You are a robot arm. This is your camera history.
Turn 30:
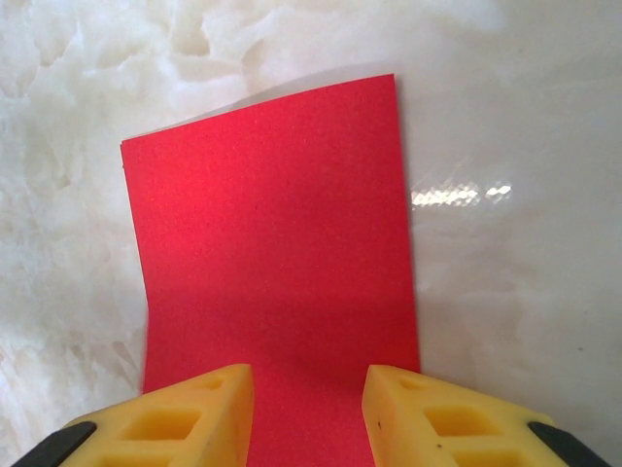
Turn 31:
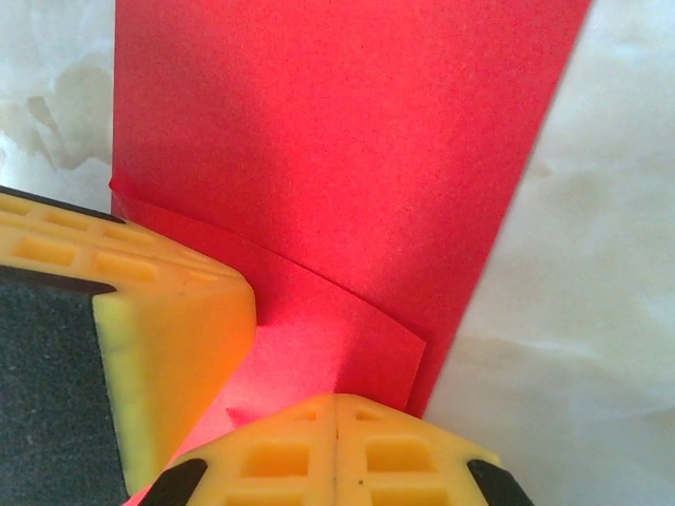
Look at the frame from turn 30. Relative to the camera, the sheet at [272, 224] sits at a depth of 9.7 centimeters.
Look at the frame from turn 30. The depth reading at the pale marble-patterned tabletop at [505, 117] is 6.7 centimeters.
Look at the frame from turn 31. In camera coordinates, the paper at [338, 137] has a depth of 7.6 centimeters.
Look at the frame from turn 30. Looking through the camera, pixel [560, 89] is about 6.3 centimeters away.
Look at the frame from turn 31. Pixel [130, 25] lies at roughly 9.2 centimeters from the camera.
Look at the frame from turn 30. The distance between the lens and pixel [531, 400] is 7.4 centimeters.
